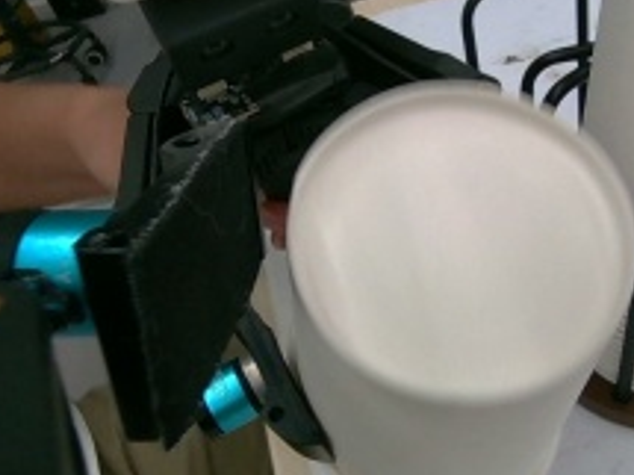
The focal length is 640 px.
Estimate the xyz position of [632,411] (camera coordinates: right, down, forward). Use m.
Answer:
(0.134, 0.075, 0.259)

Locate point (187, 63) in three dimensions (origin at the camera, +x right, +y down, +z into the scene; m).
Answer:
(-0.035, -0.048, 0.181)

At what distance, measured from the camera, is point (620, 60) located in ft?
0.60

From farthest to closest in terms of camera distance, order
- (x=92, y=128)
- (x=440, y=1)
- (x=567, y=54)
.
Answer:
(x=440, y=1), (x=92, y=128), (x=567, y=54)

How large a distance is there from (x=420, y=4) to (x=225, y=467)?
429 mm

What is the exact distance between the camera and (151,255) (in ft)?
0.24

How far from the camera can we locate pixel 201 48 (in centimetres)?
17.9

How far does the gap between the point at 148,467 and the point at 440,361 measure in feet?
1.23

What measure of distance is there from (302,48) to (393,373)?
0.13 m

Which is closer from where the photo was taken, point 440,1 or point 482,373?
point 482,373

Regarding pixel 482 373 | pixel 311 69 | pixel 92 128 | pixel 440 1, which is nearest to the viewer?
pixel 482 373

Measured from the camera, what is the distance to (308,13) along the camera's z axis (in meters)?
0.19

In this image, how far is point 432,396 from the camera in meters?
0.09

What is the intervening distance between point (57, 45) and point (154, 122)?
2216mm

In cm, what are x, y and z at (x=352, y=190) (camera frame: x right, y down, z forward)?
(0.6, -0.8, 10.6)

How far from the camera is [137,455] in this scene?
0.43 metres

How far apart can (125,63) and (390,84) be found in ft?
6.89

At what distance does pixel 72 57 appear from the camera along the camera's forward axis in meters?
2.11

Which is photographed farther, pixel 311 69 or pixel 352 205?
pixel 311 69

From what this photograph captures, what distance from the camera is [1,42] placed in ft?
7.50

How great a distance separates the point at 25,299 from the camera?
7.3 centimetres

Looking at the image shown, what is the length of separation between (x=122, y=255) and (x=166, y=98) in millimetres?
138

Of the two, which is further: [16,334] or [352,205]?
[352,205]
